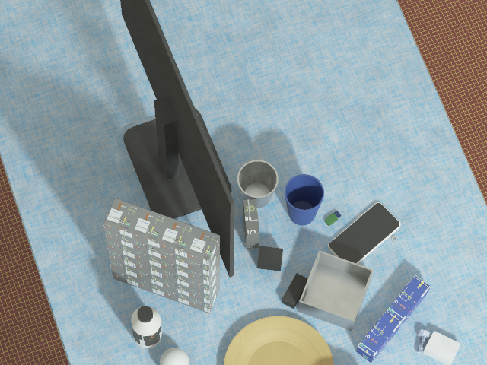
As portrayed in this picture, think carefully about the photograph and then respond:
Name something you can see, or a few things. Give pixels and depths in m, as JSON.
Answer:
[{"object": "monitor", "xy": [177, 140], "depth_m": 3.533}, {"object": "block", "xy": [269, 258], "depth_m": 3.591}]

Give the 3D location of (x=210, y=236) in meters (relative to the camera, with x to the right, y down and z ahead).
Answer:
(-0.061, 0.099, 3.323)

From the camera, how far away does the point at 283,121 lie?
147.60 inches

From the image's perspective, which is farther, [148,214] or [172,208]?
[172,208]

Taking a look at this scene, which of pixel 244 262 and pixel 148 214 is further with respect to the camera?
pixel 244 262

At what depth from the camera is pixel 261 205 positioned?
143.98 inches

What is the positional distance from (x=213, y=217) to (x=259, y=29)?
1.893 ft

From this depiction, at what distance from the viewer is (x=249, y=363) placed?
3545 mm

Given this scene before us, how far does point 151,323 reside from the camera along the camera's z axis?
11.355ft

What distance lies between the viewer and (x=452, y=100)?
450.0 centimetres

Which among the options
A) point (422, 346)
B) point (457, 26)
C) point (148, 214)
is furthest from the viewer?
point (457, 26)

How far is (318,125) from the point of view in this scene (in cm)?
374.6

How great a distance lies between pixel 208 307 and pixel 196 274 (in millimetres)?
170

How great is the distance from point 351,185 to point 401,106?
208 millimetres

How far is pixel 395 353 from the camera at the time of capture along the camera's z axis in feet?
11.678

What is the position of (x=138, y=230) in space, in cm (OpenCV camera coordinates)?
(-19.4, 8.9, 332.6)

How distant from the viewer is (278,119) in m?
3.750

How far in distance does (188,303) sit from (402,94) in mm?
643
